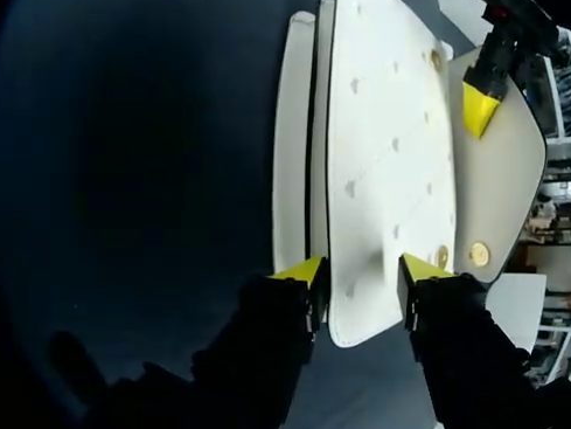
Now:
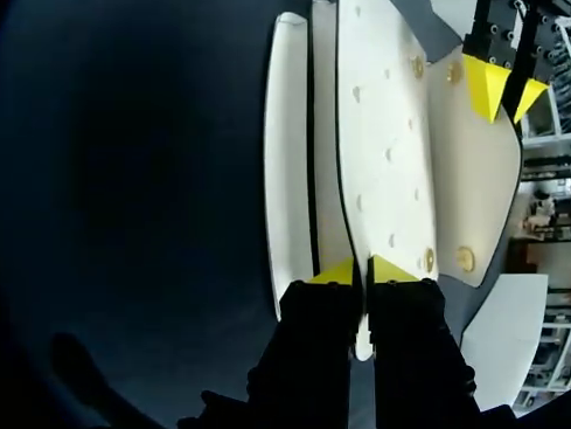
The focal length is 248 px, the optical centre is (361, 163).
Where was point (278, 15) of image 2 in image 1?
[292, 14]
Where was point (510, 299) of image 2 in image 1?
[509, 299]
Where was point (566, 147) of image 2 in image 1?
[569, 151]
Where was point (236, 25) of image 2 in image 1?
[250, 22]
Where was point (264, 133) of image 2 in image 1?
[276, 129]
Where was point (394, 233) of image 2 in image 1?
[399, 224]
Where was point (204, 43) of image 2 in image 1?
[219, 40]
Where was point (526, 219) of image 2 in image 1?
[527, 220]
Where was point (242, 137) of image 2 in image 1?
[254, 132]
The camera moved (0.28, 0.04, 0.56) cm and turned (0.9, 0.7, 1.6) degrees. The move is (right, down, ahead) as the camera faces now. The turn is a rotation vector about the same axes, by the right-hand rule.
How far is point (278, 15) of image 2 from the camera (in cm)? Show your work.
Same point in image 1: (292, 14)
Lens distortion: too large to triangulate
Depth by eye ~ 13.9 cm
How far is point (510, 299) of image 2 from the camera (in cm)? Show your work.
Same point in image 1: (509, 299)
Lens distortion: too large to triangulate
Depth by eye ~ 40.6 cm
